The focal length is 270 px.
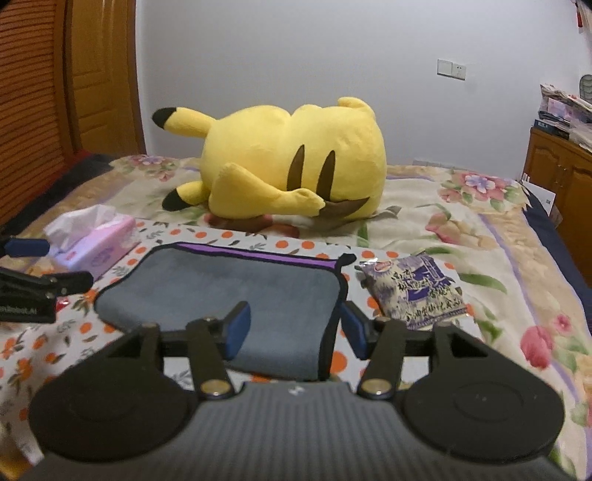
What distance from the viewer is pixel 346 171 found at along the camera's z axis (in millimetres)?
455

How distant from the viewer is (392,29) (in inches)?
41.61

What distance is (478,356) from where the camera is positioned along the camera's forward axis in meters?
0.065

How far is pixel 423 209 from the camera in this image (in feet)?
1.895

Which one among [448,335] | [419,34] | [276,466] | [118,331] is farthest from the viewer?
[419,34]

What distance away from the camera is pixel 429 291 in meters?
0.302

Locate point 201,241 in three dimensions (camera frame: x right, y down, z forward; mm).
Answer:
(-161, -1, 447)

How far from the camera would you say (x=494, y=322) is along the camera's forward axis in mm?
290

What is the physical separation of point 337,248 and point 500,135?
150.3 cm

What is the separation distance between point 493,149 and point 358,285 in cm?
152.1

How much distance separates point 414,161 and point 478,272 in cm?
121.2

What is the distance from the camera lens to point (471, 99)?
114.1cm

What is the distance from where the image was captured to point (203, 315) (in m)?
0.286

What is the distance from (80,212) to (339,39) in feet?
4.705

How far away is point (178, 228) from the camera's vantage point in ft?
1.578

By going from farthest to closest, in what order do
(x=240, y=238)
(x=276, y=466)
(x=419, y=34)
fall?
(x=419, y=34), (x=240, y=238), (x=276, y=466)

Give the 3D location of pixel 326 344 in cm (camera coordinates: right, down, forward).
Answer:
(2.8, 9.7, 24.5)

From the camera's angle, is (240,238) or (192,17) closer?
(240,238)

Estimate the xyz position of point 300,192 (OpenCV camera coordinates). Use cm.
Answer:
(0.6, -8.2, 45.3)

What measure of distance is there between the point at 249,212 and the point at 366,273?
23.6 cm

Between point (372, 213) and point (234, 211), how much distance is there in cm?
27.0

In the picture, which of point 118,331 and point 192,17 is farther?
point 192,17

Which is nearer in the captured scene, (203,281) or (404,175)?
(203,281)
